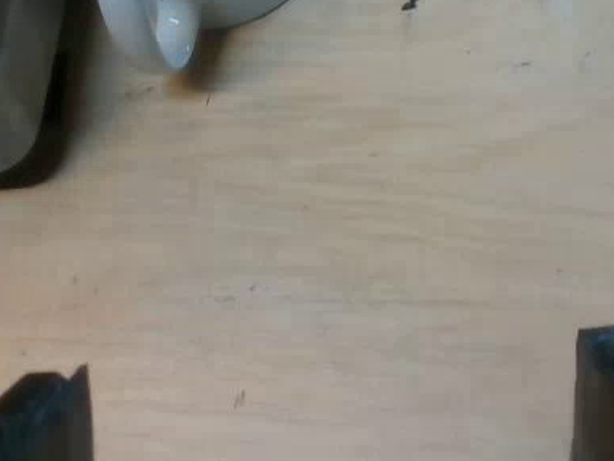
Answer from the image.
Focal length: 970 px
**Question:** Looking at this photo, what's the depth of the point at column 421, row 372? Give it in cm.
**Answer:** 29.2 cm

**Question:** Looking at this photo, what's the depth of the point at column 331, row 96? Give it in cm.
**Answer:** 35.0 cm

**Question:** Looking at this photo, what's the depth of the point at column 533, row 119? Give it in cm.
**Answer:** 33.0 cm

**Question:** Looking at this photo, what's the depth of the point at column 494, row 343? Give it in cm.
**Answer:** 29.3 cm

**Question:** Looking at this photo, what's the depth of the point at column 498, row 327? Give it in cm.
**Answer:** 29.5 cm

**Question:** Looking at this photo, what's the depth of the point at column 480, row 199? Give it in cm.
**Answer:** 31.8 cm

